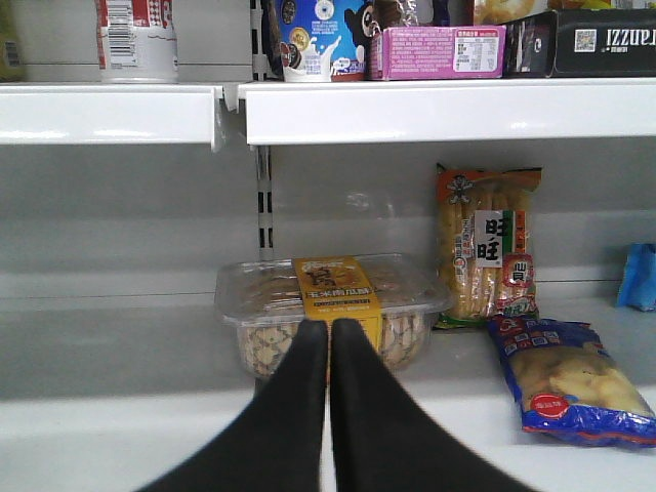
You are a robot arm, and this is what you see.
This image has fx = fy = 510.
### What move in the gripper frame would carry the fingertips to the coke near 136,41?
Left by 5.0 in; up by 2.6 in; forward by 10.4 in

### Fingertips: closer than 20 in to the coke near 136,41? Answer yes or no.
Yes

